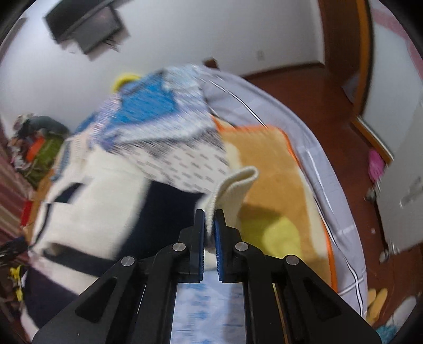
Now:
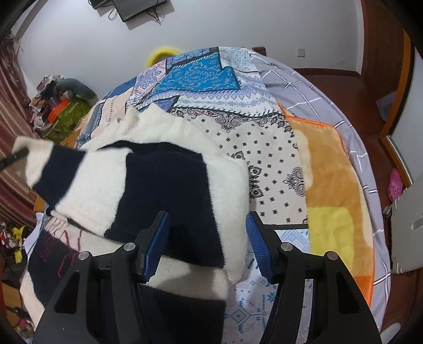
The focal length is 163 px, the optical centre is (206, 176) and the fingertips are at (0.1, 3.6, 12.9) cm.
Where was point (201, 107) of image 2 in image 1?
[137, 139]
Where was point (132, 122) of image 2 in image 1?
[82, 165]
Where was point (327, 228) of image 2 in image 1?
[266, 242]
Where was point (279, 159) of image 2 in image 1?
[205, 179]
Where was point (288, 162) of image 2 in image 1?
[215, 180]
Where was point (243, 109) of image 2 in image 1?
[175, 132]
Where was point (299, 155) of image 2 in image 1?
[228, 170]
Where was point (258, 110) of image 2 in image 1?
[189, 130]
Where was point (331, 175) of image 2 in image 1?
[266, 184]
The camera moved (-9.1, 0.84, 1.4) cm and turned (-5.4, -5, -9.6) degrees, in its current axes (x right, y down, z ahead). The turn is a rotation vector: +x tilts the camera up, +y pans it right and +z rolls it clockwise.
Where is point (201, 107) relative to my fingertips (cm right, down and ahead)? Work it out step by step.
Same point in image 1: (137, 139)
Lens distortion: too large to triangulate
Depth ~ 29.7 cm
Right of the camera ~ -1.0 cm
Down from the camera ~ -13.3 cm
Offset = (right, down, depth) - fingertips = (-1.0, -13.3, 29.7) - (0.1, 3.6, 12.9) = (-1.1, -16.9, 16.8) cm
Is that point where the fingertips would close? no
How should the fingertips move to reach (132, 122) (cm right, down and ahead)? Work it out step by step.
Same point in image 1: (82, 165)
Lens distortion: too large to triangulate
Depth ~ 26.0 cm
Right of the camera ~ -13.2 cm
Down from the camera ~ -9.6 cm
Offset = (right, down, depth) - fingertips = (-13.2, -9.6, 26.0) - (0.1, 3.6, 12.9) = (-13.3, -13.2, 13.1) cm
Is that point where the fingertips would close? no
